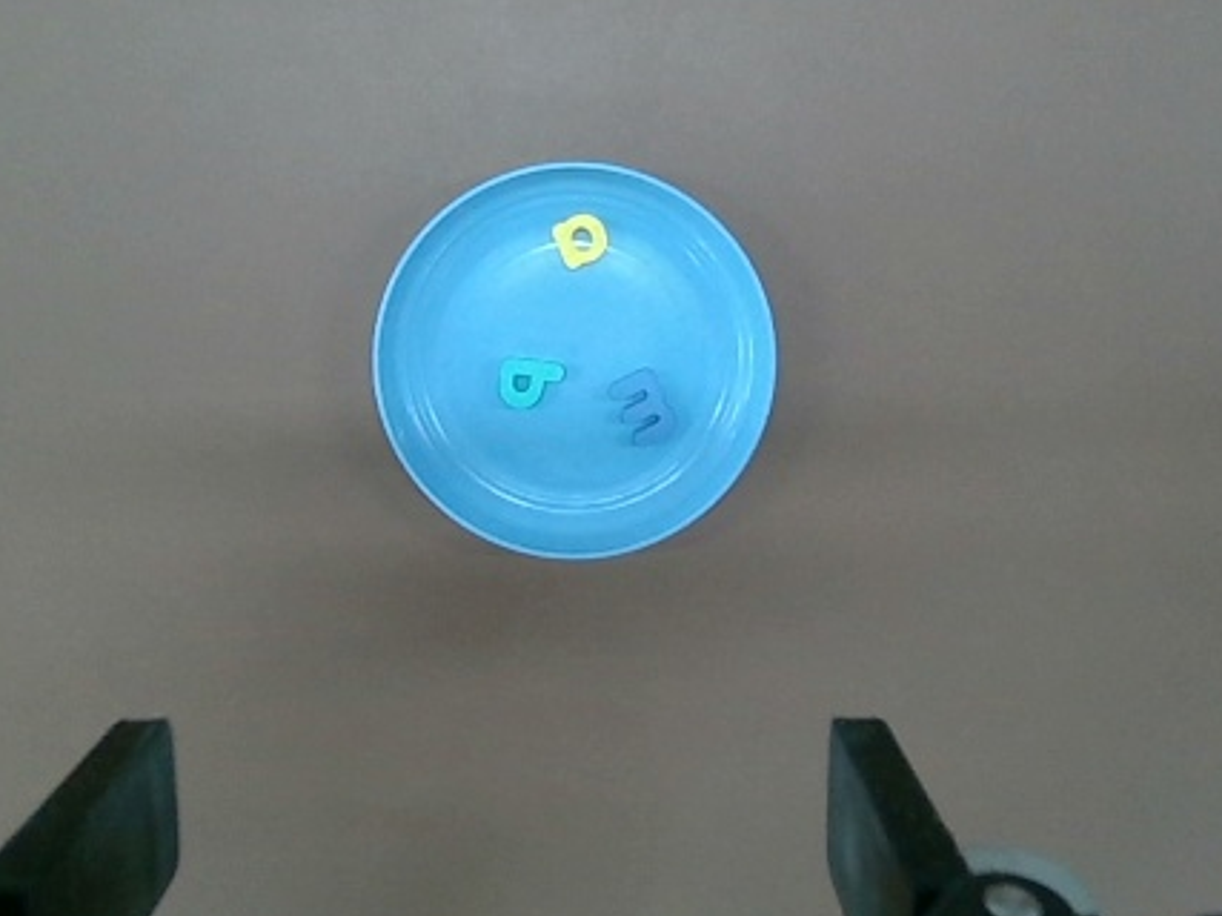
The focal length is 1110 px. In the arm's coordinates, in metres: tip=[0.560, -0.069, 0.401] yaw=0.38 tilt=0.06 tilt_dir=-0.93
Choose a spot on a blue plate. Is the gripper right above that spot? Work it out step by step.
Blue plate: at (576, 339)
Spot straight below the gripper: (543, 333)
Gap right in the image ≈ 0.017 m
Gap up in the image ≈ -0.004 m
Image right, in the arm's axes = (cos(yaw), sin(yaw)) = (cos(0.38), sin(0.38)) = (0.929, 0.371)
Image up, in the arm's axes = (-sin(yaw), cos(yaw)) = (-0.371, 0.929)
Move = gap right × image right + gap up × image up = 0.017 × (0.929, 0.371) + (-0.004) × (-0.371, 0.929) = (0.017, 0.003) m
New position = tip + move = (0.560, -0.069) + (0.017, 0.003) = (0.577, -0.066) m
Distance to move = √(0.017² + 0.003²) = 0.017 m
Lined up (within 0.02 m)? 0.017 < 0.02, so yes
